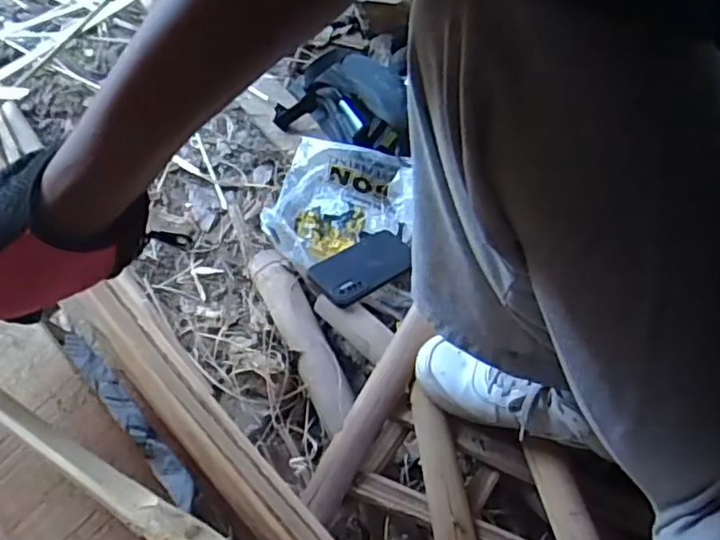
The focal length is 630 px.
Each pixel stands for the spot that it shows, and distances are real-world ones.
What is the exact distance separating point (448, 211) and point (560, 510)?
0.36 m

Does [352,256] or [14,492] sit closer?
[14,492]

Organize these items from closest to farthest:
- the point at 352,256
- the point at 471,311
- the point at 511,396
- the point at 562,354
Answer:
the point at 562,354, the point at 471,311, the point at 511,396, the point at 352,256

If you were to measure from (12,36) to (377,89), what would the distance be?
704 millimetres

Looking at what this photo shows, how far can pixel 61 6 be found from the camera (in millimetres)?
1252

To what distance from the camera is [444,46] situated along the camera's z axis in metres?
0.34

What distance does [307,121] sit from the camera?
104.9 cm

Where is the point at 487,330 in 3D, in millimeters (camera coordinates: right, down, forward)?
(106, 50, 526)

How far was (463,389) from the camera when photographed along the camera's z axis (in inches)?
26.02

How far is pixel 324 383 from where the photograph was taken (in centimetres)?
78.6

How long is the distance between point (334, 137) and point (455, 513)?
0.62 m

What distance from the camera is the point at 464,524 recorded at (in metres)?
0.66

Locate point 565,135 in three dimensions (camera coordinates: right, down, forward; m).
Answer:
(0.102, -0.067, 0.312)

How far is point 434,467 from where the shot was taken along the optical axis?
679 mm

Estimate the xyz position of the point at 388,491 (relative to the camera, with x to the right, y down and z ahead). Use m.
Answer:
(0.031, 0.240, 0.683)

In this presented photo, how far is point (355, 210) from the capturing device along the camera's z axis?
94.9 centimetres

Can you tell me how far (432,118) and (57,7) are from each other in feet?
3.77

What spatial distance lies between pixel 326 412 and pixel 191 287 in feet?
0.96

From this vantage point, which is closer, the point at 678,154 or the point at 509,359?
the point at 678,154

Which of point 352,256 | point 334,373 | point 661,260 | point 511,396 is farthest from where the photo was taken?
point 352,256

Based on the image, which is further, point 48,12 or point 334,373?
point 48,12

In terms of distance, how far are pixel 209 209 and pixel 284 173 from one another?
5.22 inches

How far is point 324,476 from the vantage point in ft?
2.24
